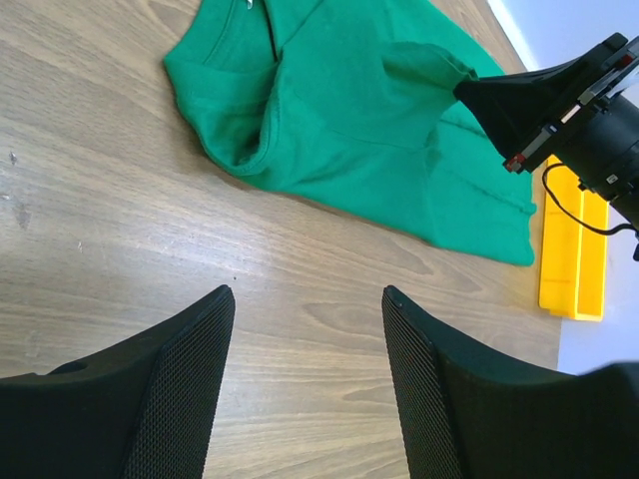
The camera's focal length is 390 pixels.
| pixel [310, 145] observed depth | 28.4 cm |
| distance between pixel [385, 201] and pixel [310, 145] | 10.7 cm |
| farther from viewpoint pixel [282, 252] vs pixel [408, 323] | pixel [282, 252] |
| pixel [239, 189] camera distance | 25.5 cm |
| est. distance pixel [282, 185] to pixel [282, 252] | 4.9 cm |
